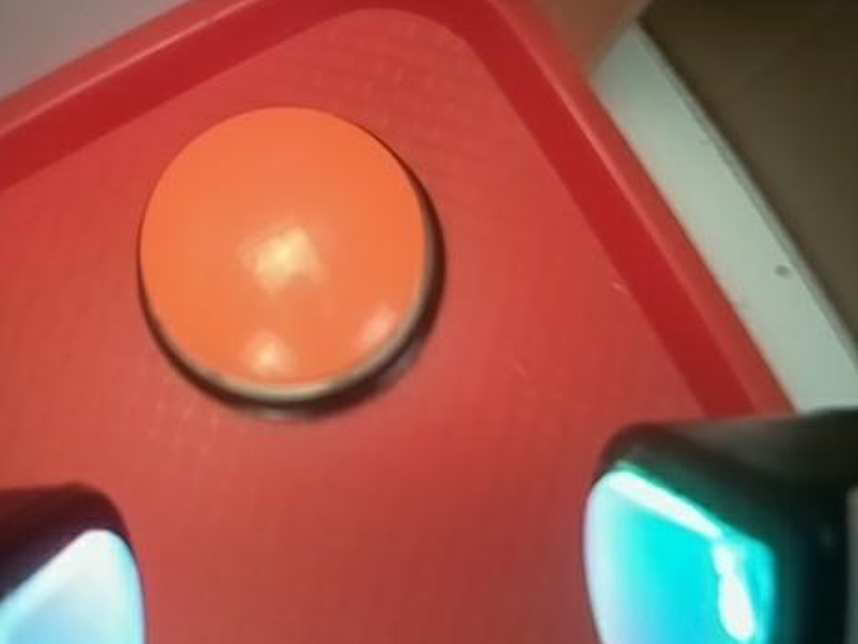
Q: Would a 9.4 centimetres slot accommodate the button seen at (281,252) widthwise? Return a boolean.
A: True
